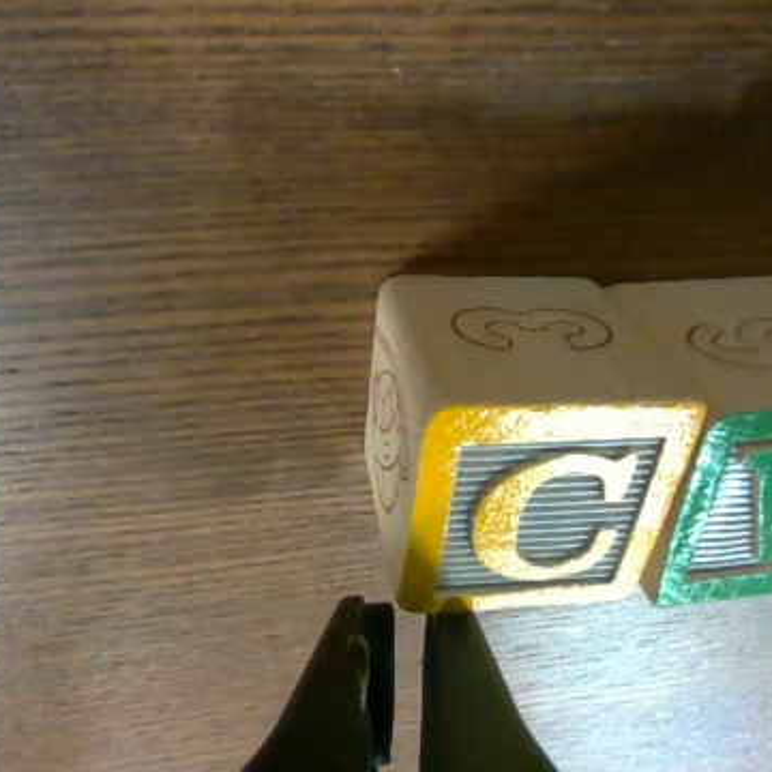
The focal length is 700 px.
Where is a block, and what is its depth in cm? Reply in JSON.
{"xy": [532, 417], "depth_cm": 6.8}
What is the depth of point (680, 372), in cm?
7.4
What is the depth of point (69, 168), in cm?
7.8
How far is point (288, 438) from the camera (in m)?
0.102
